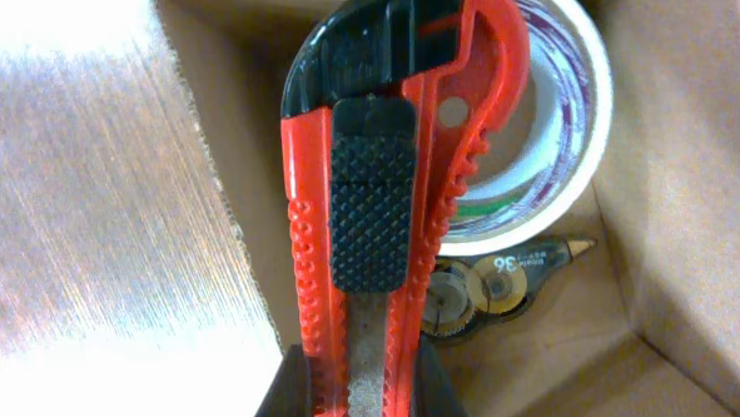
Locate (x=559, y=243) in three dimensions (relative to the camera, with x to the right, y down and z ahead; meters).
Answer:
(0.095, 0.018, 0.204)

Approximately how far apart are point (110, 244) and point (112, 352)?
67 millimetres

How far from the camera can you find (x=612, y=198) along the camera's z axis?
0.626 feet

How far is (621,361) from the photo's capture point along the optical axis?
0.20m

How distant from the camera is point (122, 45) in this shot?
0.21 m

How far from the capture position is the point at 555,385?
21.0 centimetres

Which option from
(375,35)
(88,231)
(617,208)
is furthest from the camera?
(88,231)

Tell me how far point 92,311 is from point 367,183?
244 millimetres

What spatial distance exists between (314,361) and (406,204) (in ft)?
0.12

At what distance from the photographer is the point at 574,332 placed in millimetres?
211

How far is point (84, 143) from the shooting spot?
0.22 m

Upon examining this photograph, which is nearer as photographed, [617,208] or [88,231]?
[617,208]

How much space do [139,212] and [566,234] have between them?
0.744 ft

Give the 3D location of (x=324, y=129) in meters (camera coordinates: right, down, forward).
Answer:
(-0.007, -0.013, 0.065)

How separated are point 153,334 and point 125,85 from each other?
0.460 feet

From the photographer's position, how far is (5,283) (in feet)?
0.78

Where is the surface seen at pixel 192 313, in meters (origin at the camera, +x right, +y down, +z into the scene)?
(-0.101, 0.060, 0.228)

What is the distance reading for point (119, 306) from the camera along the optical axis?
23.2cm

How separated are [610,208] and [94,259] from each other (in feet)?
0.91

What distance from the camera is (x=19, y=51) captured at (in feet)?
0.70

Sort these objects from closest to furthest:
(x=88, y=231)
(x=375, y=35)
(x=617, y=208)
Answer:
(x=375, y=35), (x=617, y=208), (x=88, y=231)

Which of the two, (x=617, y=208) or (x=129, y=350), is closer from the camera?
(x=617, y=208)

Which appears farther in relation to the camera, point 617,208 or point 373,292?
point 617,208
